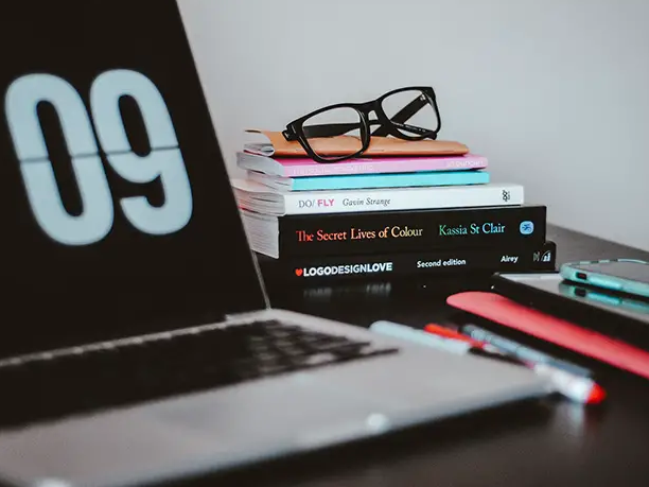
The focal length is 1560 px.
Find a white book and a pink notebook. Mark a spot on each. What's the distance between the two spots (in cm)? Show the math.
White book: at (371, 199), depth ≈ 110.6 cm
Pink notebook: at (357, 164), depth ≈ 112.5 cm
Difference in the image plane ≈ 2.7 cm
Depth difference = 112.5 - 110.6 = 1.9 cm
Distance = √(difference in the image plane² + depth difference²) = √(2.7² + 1.9²) = 3.3 cm
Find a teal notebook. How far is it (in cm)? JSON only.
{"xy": [373, 180], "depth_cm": 112.5}
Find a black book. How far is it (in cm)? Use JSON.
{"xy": [397, 230], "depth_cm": 110.4}
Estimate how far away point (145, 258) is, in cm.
95.3
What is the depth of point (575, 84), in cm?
148.1
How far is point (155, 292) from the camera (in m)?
0.948
